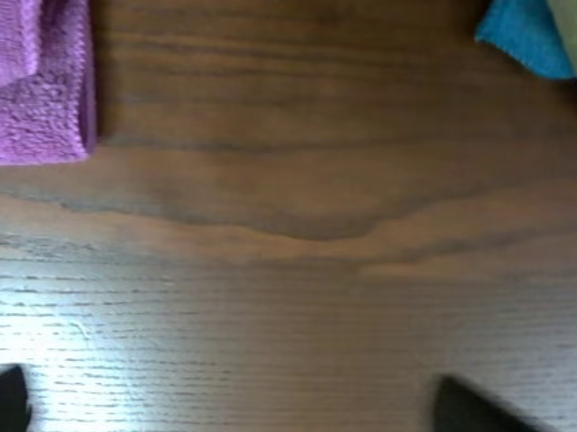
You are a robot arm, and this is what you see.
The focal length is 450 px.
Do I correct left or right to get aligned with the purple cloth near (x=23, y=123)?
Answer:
Left, no doubt.
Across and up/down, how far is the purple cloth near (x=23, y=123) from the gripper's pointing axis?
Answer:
It's 2.7 in left and 1.8 in up in the gripper's frame.
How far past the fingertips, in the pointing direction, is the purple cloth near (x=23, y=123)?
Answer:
3.0 in from the fingertips.
